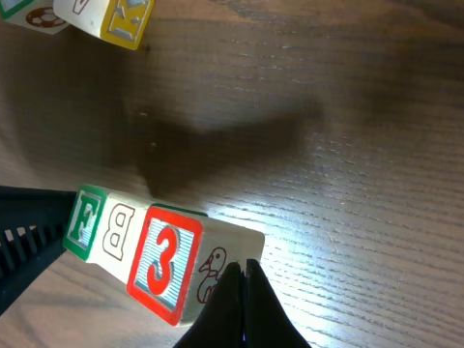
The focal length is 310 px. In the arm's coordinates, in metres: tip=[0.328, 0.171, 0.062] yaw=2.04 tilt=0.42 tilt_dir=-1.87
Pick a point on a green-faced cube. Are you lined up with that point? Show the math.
Green-faced cube: at (30, 14)
Going straight down, the gripper lands at: (278, 221)
Error right in the image ≈ -0.127 m
Error up in the image ≈ 0.106 m
Image right, in the arm's axes = (cos(yaw), sin(yaw)) = (cos(2.04), sin(2.04)) = (-0.452, 0.892)
Image up, in the arm's axes = (-sin(yaw), cos(yaw)) = (-0.892, -0.452)
Move = error right × image right + error up × image up = -0.127 × (-0.452, 0.892) + 0.106 × (-0.892, -0.452) = (-0.037, -0.161) m
Target = tip + move = (0.328, 0.171) + (-0.037, -0.161) = (0.291, 0.010) m
Distance to move = √((-0.037)² + (-0.161)²) = 0.165 m
Lined up (within 0.02 m)? 0.165 ≥ 0.02, so no
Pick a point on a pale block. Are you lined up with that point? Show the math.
Pale block: at (112, 19)
Going straight down, the gripper lands at: (278, 221)
Error right in the image ≈ -0.075 m
Error up in the image ≈ 0.097 m
Image right, in the arm's axes = (cos(yaw), sin(yaw)) = (cos(2.04), sin(2.04)) = (-0.452, 0.892)
Image up, in the arm's axes = (-sin(yaw), cos(yaw)) = (-0.892, -0.452)
Move = error right × image right + error up × image up = -0.075 × (-0.452, 0.892) + 0.097 × (-0.892, -0.452) = (-0.053, -0.111) m
Target = tip + move = (0.328, 0.171) + (-0.053, -0.111) = (0.275, 0.060) m
Distance to move = √((-0.053)² + (-0.111)²) = 0.123 m
Lined up (within 0.02 m)? 0.123 ≥ 0.02, so no
